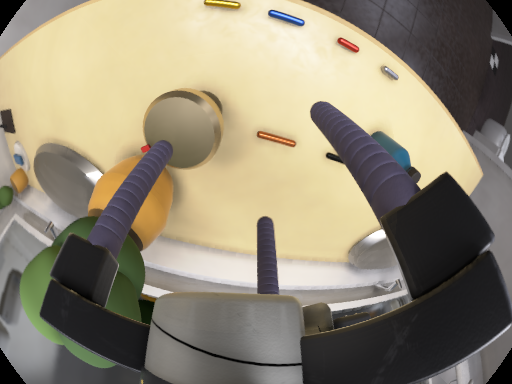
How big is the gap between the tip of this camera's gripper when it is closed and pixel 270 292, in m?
0.099

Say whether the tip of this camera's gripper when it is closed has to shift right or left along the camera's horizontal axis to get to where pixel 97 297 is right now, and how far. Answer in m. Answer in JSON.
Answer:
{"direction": "left", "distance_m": 0.054}

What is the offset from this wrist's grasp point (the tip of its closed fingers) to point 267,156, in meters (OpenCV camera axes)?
(0.033, -0.060, 0.273)

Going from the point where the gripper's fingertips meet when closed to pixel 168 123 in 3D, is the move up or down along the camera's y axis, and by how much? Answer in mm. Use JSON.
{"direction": "up", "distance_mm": 74}

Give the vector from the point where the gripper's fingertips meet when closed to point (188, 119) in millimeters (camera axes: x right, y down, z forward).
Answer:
(-85, -76, 80)

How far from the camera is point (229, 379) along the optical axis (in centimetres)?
2.2

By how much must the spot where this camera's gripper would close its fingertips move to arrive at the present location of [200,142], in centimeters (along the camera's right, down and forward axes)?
(-7.3, -4.8, 10.2)

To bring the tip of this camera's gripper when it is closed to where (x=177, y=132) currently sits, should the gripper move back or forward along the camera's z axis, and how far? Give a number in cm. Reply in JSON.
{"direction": "forward", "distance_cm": 9.1}

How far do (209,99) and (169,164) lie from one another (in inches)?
4.67

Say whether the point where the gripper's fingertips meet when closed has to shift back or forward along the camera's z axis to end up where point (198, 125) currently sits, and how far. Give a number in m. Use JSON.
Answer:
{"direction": "forward", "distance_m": 0.086}

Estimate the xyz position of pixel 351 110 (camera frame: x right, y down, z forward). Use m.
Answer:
(0.211, -0.180, 0.333)

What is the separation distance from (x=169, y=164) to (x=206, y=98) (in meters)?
0.118

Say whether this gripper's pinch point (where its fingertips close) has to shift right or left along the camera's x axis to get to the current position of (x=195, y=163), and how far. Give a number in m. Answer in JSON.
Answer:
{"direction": "left", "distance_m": 0.087}

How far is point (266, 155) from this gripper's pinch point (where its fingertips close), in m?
0.280

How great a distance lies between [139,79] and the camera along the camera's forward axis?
0.916ft

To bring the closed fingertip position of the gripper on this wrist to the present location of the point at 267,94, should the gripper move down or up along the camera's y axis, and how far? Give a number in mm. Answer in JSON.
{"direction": "up", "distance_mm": 171}

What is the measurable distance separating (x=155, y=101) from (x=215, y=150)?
0.116m

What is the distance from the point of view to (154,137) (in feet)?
0.761

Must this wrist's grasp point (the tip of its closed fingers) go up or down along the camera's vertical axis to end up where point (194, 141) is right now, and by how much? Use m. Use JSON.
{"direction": "up", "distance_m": 0.050}

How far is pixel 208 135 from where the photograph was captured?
0.772ft
